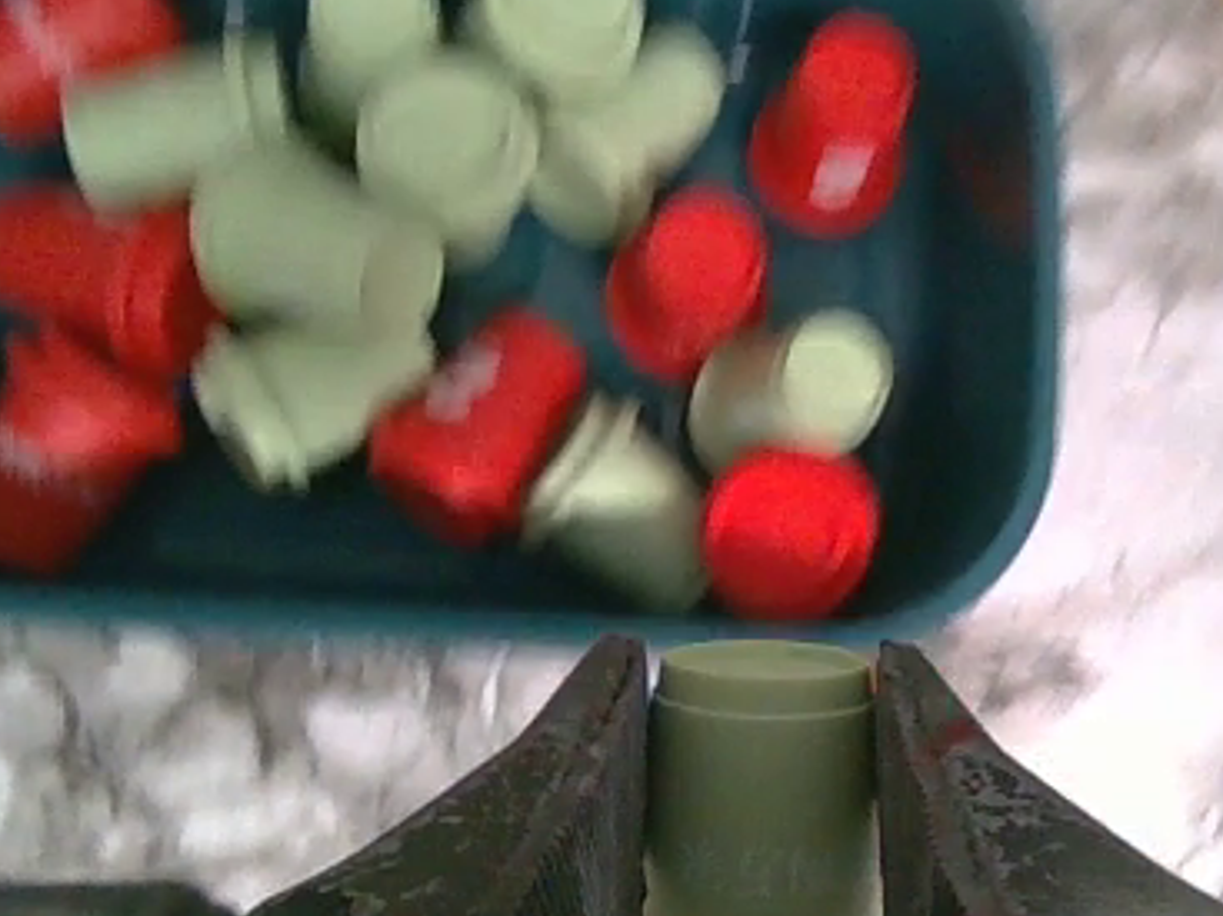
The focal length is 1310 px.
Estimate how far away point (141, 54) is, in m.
0.274
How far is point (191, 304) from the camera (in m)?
0.265
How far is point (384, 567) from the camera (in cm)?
29.1
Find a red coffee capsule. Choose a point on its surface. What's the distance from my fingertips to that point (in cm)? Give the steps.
Where the fingertips would meet: at (730, 668), depth ~ 15.0 cm
Red coffee capsule: at (464, 448), depth ~ 26.6 cm
Ahead = object depth - fingertip depth = 26.6 - 15.0 = 11.6 cm
Right of the fingertips ~ -5.9 cm
Down from the fingertips ~ -3.1 cm
Distance = sqrt(ahead**2 + right**2 + down**2) = sqrt(11.6**2 + (-5.9)**2 + (-3.1)**2) = 13.4 cm
